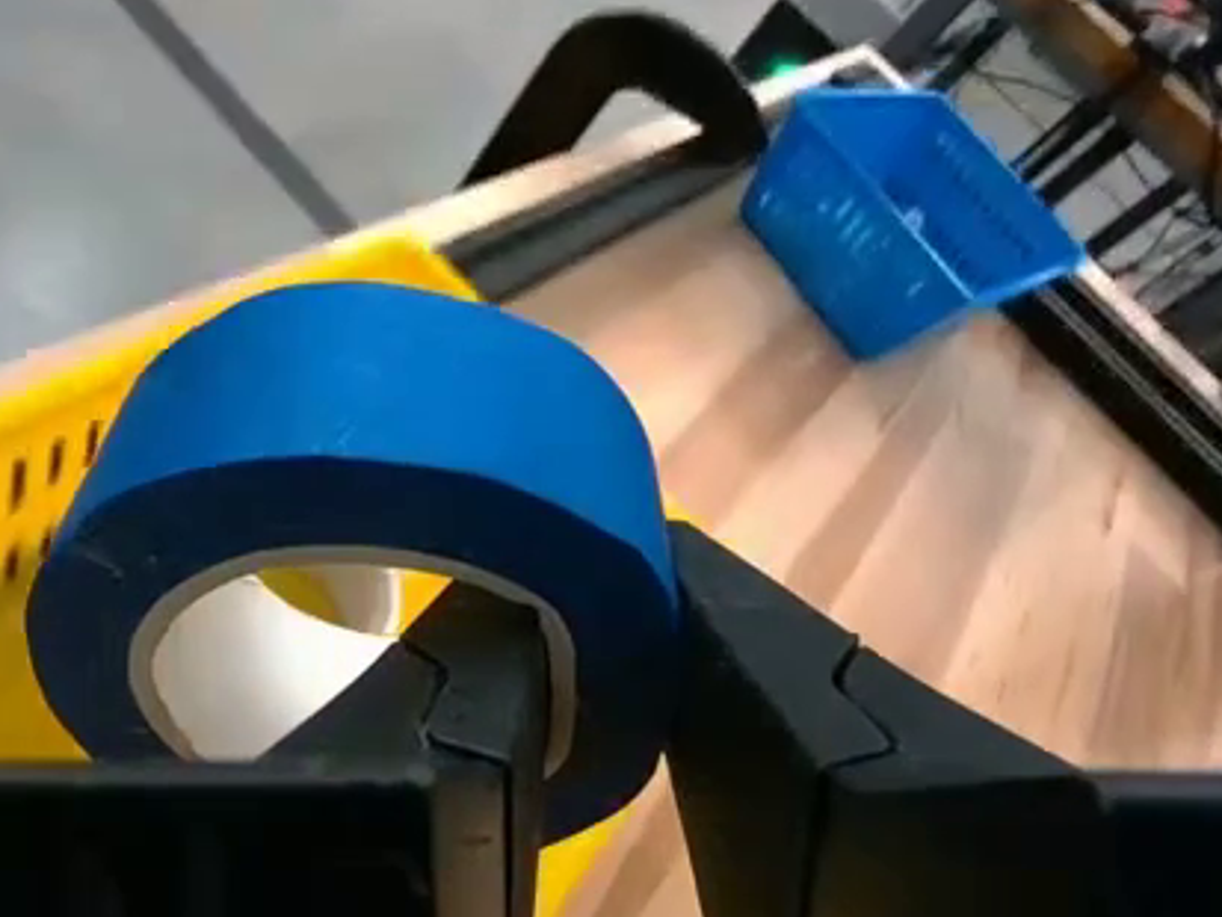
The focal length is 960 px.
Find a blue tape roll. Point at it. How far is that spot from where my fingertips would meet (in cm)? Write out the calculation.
Where the fingertips would meet: pixel (595, 584), depth ≈ 11.0 cm
Blue tape roll: pixel (365, 421), depth ≈ 7.7 cm
Forward = object depth - fingertip depth = 7.7 - 11.0 = -3.3 cm
Right of the fingertips ≈ -2.1 cm
Down from the fingertips ≈ -1.9 cm
Total distance = sqrt(forward^2 + right^2 + down^2) = sqrt((-3.3)^2 + (-2.1)^2 + (-1.9)^2) = 4.3 cm
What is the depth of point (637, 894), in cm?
21.4
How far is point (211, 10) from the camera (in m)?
1.761
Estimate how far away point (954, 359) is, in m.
0.447
